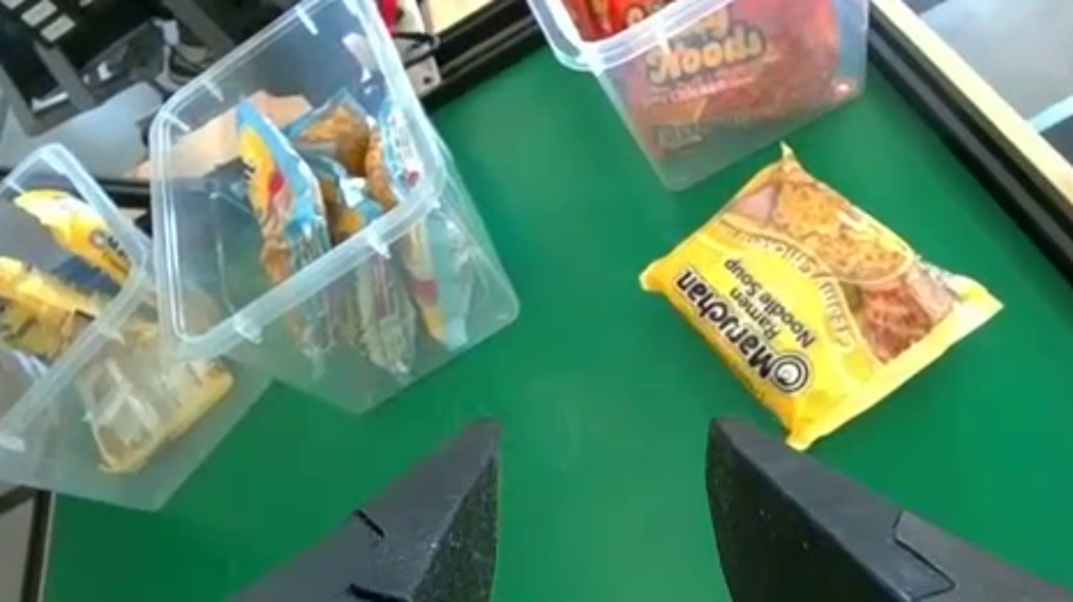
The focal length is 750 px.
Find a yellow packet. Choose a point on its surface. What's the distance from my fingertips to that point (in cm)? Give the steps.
Where the fingertips would meet: pixel (621, 460), depth ≈ 10.9 cm
Yellow packet: pixel (801, 287), depth ≈ 39.9 cm
Ahead = object depth − fingertip depth = 39.9 − 10.9 = 29.0 cm
Right of the fingertips ≈ 12.4 cm
Down from the fingertips ≈ -4.3 cm
Straight-line distance = √(ahead² + right² + down²) = √(29.0² + 12.4² + (-4.3)²) = 31.8 cm
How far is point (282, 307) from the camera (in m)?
0.40
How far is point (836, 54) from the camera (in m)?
0.44
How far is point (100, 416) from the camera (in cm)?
50.2
